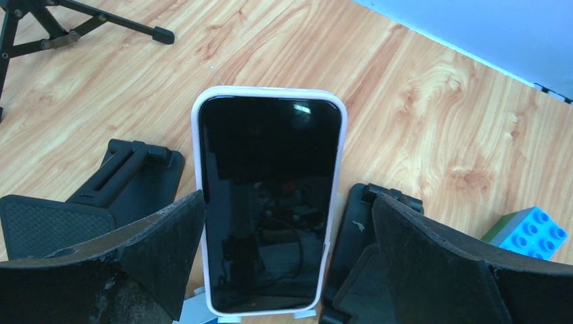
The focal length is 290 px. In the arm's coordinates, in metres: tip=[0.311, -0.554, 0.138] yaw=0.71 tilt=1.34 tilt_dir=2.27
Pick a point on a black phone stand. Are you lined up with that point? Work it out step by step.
Black phone stand: pixel (44, 227)
Spot straight below the gripper: (287, 208)
Error right in the image ≈ -0.143 m
Error up in the image ≈ -0.010 m
Image right, in the arm's axes = (cos(yaw), sin(yaw)) = (cos(0.71), sin(0.71)) = (0.758, 0.652)
Image up, in the arm's axes = (-sin(yaw), cos(yaw)) = (-0.652, 0.758)
Move = error right · image right + error up · image up = -0.143 · (0.758, 0.652) + (-0.010) · (-0.652, 0.758) = (-0.102, -0.101) m
Goal = tip + move = (0.311, -0.554) + (-0.102, -0.101) = (0.209, -0.655) m
Length of the move = √((-0.102)² + (-0.101)²) = 0.144 m
Lined up (within 0.02 m)? 0.144 ≥ 0.02, so no
